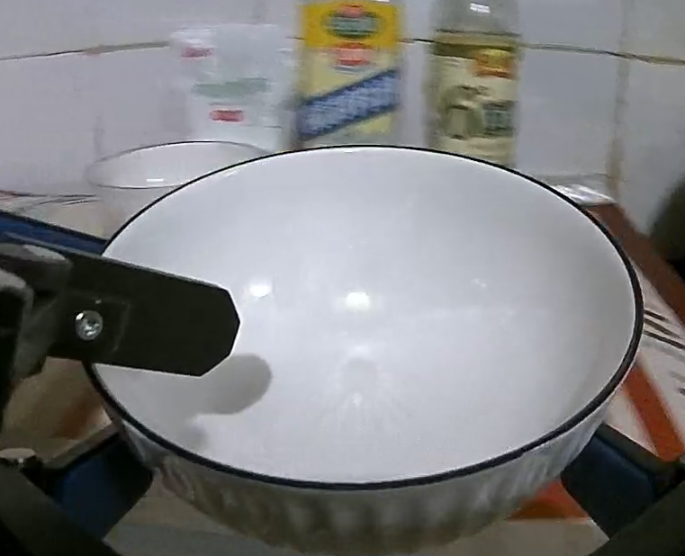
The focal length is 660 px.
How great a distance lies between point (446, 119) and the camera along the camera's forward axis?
0.477m

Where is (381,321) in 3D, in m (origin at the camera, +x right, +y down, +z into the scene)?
(0.010, 0.012, 0.177)

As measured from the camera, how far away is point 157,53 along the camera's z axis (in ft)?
1.769

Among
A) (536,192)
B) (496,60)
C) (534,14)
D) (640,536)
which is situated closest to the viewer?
(640,536)

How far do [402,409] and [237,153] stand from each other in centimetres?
35.2

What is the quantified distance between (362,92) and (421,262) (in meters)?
0.326

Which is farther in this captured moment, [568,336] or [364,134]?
[364,134]

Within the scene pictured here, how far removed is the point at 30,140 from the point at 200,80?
0.618 feet

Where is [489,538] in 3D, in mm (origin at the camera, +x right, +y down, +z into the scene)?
(49, 88, 210)

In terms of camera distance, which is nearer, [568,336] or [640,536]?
[640,536]

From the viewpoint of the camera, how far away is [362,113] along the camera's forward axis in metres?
0.482

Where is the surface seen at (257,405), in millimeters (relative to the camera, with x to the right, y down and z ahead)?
(-20, 30, 156)

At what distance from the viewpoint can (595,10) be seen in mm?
494

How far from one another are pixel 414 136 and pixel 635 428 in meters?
0.341

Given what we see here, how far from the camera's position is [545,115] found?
53.4cm

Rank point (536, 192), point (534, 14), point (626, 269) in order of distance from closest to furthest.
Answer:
point (626, 269), point (536, 192), point (534, 14)

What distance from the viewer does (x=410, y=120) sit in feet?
1.771

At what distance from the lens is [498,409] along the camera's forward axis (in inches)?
5.81

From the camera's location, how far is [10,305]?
0.225 ft

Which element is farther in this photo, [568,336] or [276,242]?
[276,242]

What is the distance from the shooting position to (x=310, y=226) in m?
0.180

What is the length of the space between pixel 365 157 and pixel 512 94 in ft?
1.092
